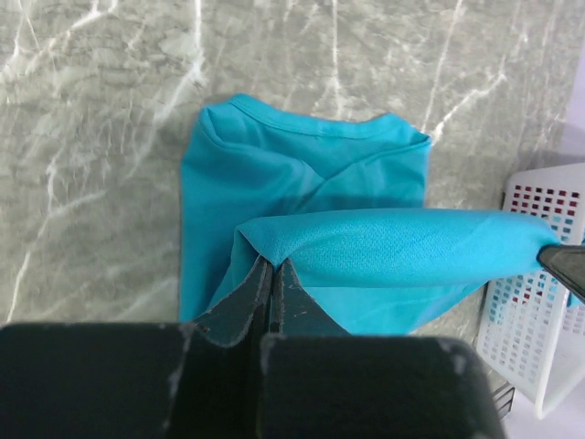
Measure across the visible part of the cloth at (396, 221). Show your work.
Actual size ≈ 26.5 cm
Opposite edges: (183, 205), (553, 234)
Apparent size = √((553 - 183)² + (234 - 205)²) = 371 px
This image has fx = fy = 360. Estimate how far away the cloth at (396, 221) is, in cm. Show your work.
Distance from the camera = focal length × actual size / apparent size = 360 × 26.5 / 371 = 25.7 cm
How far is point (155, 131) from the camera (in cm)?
20.5
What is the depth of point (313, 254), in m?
0.154
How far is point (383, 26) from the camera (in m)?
0.294
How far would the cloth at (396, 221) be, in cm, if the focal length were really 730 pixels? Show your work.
Distance from the camera = focal length × actual size / apparent size = 730 × 26.5 / 371 = 52.1 cm
